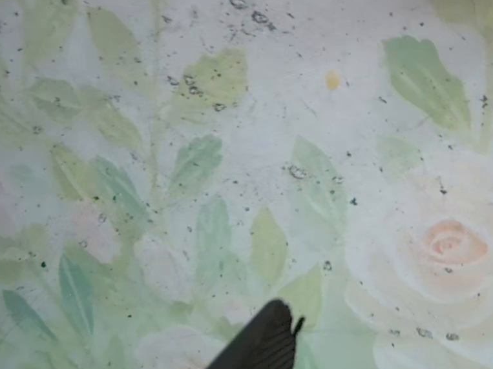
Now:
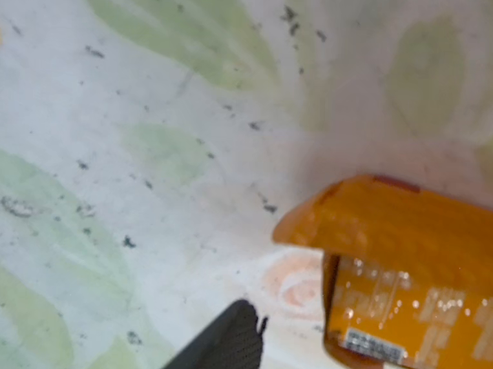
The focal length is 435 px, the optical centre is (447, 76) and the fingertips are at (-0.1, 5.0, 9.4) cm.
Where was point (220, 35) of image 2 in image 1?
[448, 102]
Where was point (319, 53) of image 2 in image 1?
out of view
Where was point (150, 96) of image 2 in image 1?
[402, 124]
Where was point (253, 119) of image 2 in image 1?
[450, 143]
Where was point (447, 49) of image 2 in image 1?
out of view
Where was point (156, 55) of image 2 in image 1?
[413, 106]
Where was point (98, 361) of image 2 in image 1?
[295, 280]
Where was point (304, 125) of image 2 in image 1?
[476, 150]
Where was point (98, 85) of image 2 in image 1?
[377, 115]
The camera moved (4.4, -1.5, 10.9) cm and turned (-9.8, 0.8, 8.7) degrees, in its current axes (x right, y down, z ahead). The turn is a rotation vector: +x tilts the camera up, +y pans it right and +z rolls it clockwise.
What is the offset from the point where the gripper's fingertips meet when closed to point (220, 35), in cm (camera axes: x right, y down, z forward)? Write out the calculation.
In image 1: (448, 102)
Lens distortion: small
With the camera's turn undone = (448, 102) rotated by (9.8, -0.8, -8.7) degrees = (440, 28)
Shift in x = 440 - 220 = 220 px
Pixels from centre = 440 - 447 = -7 px
Depth = (focal length * move right - pixels from centre * move ahead) / shift = (435 * 4.4 - (-7) * 10.9) / 220 = (1914 - (-76.3)) / 220 = 1990.3 / 220 = 9.0 cm
Right of the camera = (x - centre x) * depth / focal length = (220 - 447) * 9.0 / 435 = -4.7 cm
Down from the camera = (y - centre y) * depth / focal length = (35 - 76) * 9.0 / 435 = -0.8 cm
From the fingertips = (right, down, depth) - fingertips = (-4.7, -0.8, 9.0) - (-0.1, 5.0, 9.4) = (-4.6, -5.8, -0.4) cm
Between the fingers? no
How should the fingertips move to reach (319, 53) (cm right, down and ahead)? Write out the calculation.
In image 1: out of view, so can't triangulate
Estimated depth ≈ 8.9 cm
Right of the camera = (x - centre x) * depth / focal length = (319 - 447) * 8.9 / 435 = -2.6 cm
Down from the camera = (y - centre y) * depth / focal length = (53 - 76) * 8.9 / 435 = -0.5 cm
From the fingertips = (right, down, depth) - fingertips = (-2.6, -0.5, 8.9) - (-0.1, 5.0, 9.4) = (-2.5, -5.5, -0.5) cm
Between the fingers? no
